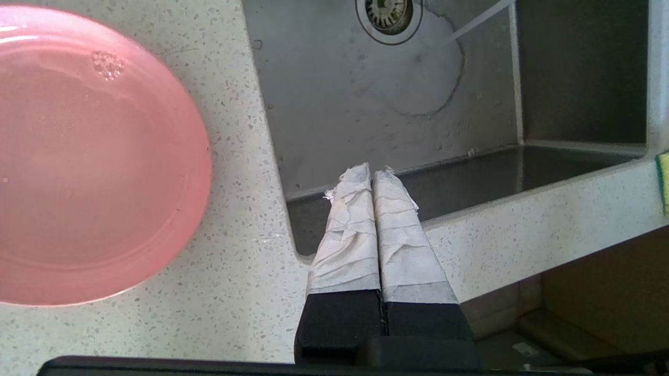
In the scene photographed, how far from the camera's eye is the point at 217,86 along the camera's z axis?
0.28m

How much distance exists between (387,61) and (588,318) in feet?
4.15

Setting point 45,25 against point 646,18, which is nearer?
point 45,25

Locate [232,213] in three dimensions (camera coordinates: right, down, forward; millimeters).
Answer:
(-87, 18, 291)

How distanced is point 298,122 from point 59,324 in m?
0.37

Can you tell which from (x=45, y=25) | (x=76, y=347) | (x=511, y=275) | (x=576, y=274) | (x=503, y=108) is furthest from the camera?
(x=576, y=274)

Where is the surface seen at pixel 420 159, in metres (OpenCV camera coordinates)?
(0.146, -0.057, 0.589)

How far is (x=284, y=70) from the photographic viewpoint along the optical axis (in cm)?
50.7

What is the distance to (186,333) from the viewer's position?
0.29 m

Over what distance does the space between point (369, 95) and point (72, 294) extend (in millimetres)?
453

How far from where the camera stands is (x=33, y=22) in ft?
0.71

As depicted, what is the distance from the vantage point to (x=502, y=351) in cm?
129.2

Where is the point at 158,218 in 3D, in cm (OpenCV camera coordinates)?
(-13.7, 2.0, 26.4)

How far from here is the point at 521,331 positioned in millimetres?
1374

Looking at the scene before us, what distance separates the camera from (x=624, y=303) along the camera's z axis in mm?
1110

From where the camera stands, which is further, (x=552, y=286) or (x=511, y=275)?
(x=552, y=286)

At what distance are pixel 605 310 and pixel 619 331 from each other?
0.07m

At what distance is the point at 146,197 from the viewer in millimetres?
262

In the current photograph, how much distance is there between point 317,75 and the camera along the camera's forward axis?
523mm

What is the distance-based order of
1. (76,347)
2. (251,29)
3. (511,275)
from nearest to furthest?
(76,347) → (511,275) → (251,29)

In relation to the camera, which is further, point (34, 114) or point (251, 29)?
point (251, 29)

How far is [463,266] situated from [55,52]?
1.307ft

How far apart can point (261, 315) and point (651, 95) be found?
1.801ft
